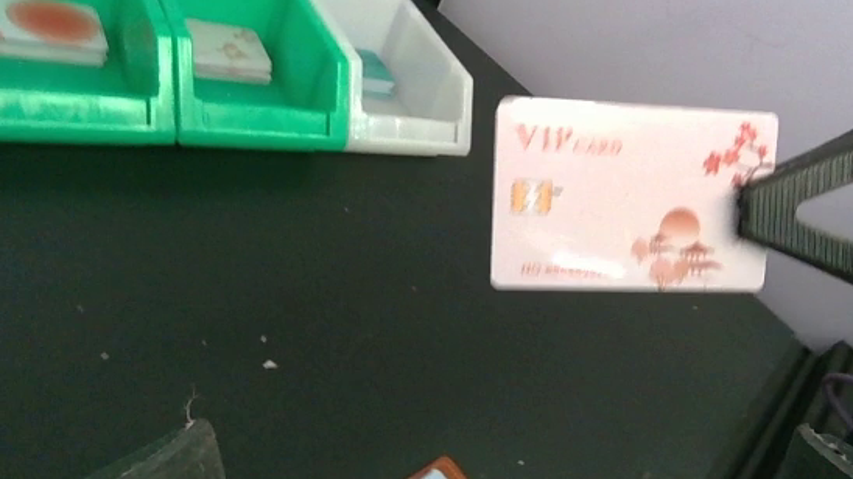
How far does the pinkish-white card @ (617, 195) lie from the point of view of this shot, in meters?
0.179 m
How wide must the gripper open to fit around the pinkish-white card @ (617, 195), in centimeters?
7.3 cm
